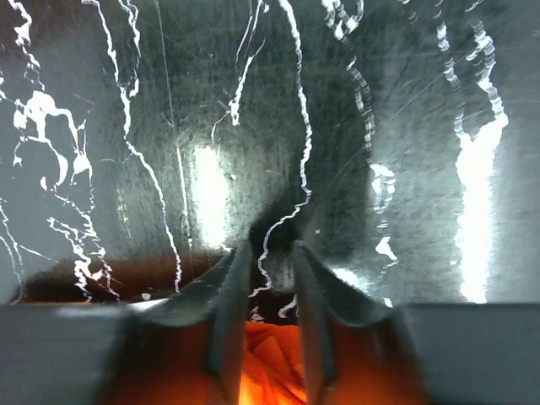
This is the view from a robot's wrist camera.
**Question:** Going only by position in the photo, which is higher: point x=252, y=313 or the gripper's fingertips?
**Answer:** the gripper's fingertips

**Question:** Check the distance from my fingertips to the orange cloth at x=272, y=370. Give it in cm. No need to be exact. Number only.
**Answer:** 5

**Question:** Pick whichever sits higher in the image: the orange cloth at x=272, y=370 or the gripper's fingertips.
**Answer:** the gripper's fingertips

